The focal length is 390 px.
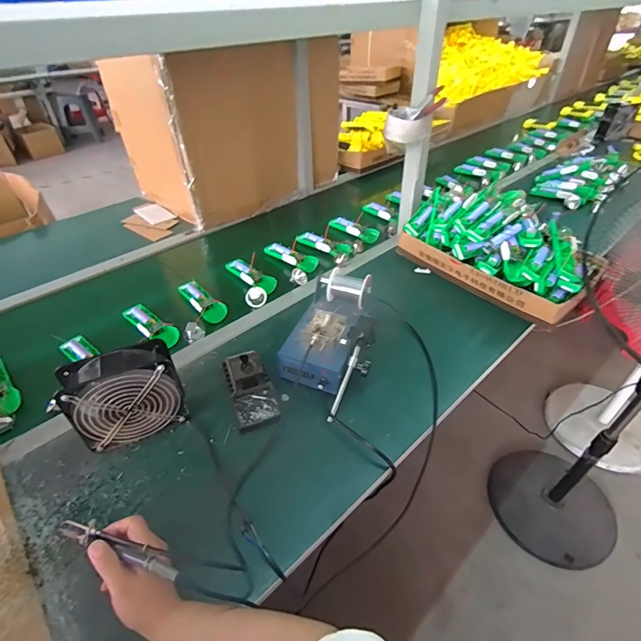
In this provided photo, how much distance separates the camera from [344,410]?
0.621m

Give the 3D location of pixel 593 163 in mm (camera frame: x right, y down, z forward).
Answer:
(851, -488, 1212)

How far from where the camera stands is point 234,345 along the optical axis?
74.3 cm

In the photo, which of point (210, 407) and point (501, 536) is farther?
point (501, 536)

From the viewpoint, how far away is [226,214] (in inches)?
43.93

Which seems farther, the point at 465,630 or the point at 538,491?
the point at 538,491

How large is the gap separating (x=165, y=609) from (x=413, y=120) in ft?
2.919

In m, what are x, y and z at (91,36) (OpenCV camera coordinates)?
(-0.278, -0.345, 0.473)

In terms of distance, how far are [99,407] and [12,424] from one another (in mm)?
174

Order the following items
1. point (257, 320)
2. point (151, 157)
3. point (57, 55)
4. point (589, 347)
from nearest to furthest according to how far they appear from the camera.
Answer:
point (57, 55)
point (257, 320)
point (151, 157)
point (589, 347)

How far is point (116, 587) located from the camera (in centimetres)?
37.7

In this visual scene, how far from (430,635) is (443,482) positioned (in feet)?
1.389

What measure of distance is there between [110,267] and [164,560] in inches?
28.10

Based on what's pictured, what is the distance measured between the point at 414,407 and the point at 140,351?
425mm

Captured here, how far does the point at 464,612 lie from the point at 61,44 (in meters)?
1.300

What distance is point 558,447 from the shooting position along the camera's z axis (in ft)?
4.246

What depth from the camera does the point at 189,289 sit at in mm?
839

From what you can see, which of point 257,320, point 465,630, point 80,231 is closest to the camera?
point 257,320

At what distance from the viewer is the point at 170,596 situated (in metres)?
0.387

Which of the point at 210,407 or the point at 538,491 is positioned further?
the point at 538,491

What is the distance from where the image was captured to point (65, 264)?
0.940 meters

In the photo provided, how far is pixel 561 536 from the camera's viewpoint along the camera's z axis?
1.068 metres

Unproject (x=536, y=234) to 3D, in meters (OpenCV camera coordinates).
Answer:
(0.432, -0.173, 0.780)
